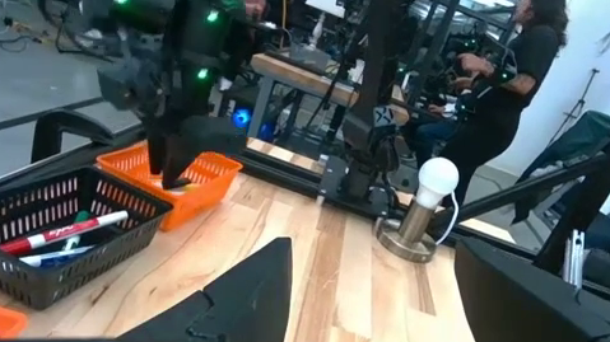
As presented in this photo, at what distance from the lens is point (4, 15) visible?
13.357 feet

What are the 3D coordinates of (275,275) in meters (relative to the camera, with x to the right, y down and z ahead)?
(-0.006, 0.022, 0.085)

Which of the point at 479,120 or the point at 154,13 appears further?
the point at 479,120

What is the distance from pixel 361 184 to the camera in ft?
2.257

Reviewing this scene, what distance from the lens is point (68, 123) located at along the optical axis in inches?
23.53

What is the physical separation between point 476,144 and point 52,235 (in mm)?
2076

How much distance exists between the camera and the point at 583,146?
2.323m

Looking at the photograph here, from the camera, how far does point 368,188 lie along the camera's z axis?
2.332ft

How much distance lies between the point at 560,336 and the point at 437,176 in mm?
555

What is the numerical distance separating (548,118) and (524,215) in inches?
77.80

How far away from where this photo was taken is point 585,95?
3743mm

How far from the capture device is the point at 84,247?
0.412 metres

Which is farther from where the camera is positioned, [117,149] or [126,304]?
[117,149]

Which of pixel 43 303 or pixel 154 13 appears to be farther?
pixel 154 13

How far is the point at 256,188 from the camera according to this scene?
673mm

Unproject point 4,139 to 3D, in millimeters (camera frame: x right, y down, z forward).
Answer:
(-1563, -163, 2284)

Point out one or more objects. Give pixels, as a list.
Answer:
- person (510, 75)

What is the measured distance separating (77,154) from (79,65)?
12.193 feet
